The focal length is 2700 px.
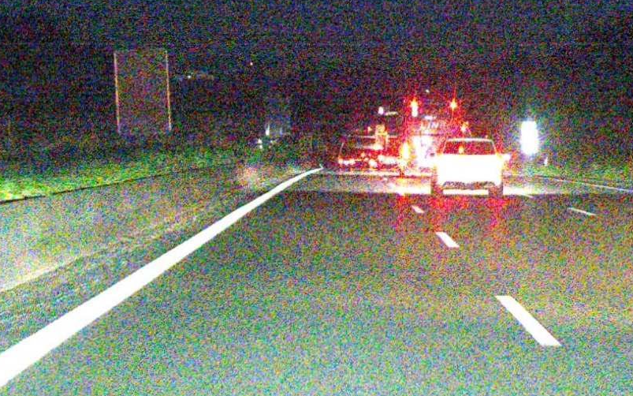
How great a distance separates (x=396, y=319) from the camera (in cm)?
2205

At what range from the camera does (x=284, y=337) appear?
19.8 meters

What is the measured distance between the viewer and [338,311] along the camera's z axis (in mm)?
23082

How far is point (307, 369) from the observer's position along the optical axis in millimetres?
17252

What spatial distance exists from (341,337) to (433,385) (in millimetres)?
3548

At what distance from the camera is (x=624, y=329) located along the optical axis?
21204 millimetres

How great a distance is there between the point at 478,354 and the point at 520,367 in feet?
4.11

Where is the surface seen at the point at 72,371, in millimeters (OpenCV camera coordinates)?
(-1536, 1086, 17073)

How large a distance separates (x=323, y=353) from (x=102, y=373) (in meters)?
2.13

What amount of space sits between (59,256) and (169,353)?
1039 cm

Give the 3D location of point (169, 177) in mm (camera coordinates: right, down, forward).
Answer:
(-2508, -355, 46084)

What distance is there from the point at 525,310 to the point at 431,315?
1089 mm

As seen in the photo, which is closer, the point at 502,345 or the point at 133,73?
the point at 502,345

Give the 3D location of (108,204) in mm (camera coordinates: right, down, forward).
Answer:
(-2736, 85, 35586)

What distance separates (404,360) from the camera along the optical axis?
18.2 metres

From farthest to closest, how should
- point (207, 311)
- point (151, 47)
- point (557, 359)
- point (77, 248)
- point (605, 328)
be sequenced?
point (151, 47), point (77, 248), point (207, 311), point (605, 328), point (557, 359)

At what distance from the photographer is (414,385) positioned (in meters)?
16.4

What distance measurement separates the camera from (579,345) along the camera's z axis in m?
19.5

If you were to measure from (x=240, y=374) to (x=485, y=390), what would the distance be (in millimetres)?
1726

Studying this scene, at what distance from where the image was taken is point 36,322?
843 inches

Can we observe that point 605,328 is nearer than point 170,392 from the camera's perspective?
No

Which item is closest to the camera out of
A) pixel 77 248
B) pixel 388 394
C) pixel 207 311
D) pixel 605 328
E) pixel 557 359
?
pixel 388 394
